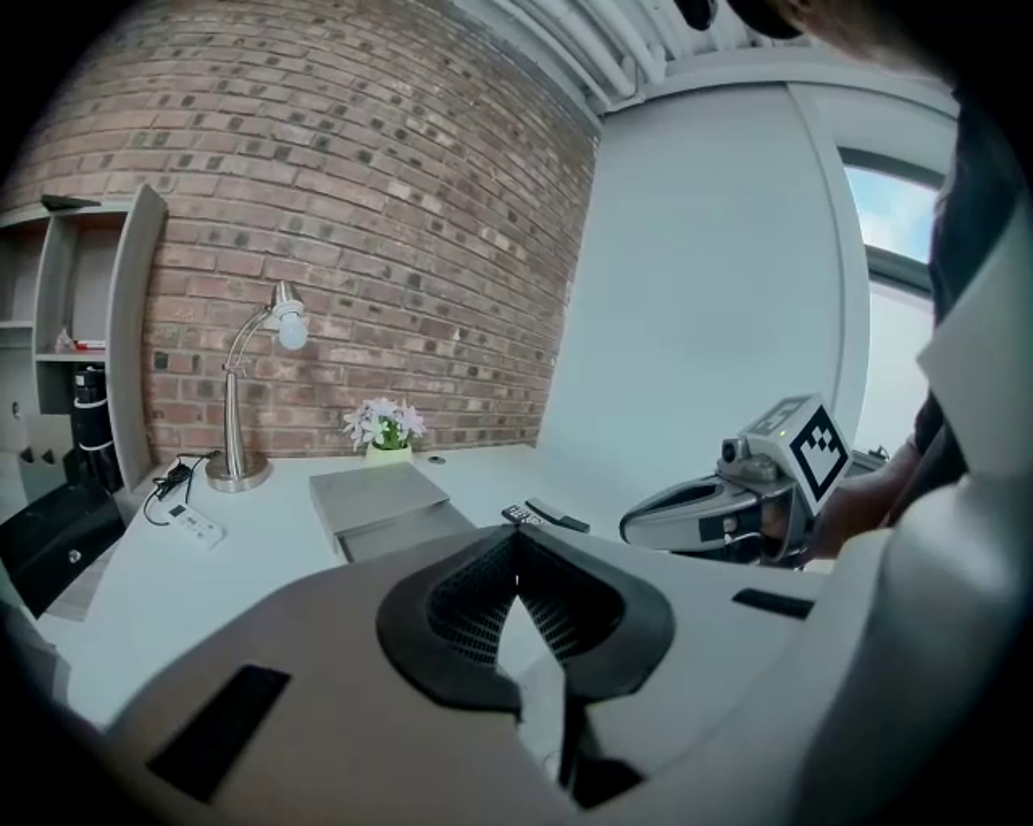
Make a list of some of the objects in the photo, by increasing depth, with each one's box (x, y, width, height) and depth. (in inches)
- gray box: [310, 463, 163, 100]; 14.4 in
- white flower pot: [365, 444, 48, 22]; 21.8 in

